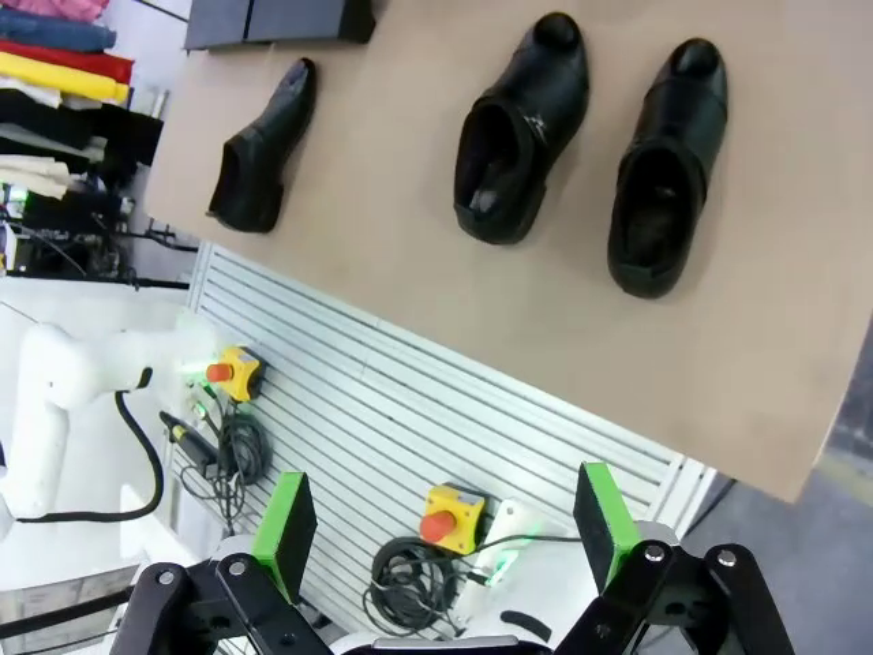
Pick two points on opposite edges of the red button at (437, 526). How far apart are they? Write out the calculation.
Real size ≈ 4.9 cm
Opposite edges: (420, 531), (456, 522)
Size in the image = √((456 - 420)² + (531 - 522)²) = 37 px
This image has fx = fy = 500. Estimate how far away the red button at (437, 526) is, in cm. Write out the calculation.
Distance = focal length · real size / size in the image = 500 · 4.9 / 37 = 66.2 cm
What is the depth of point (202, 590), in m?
0.088
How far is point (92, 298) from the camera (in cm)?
100.1
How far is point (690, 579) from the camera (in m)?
0.086
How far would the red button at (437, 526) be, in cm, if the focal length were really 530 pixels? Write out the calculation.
Distance = focal length · real size / size in the image = 530 · 4.9 / 37 = 70.2 cm
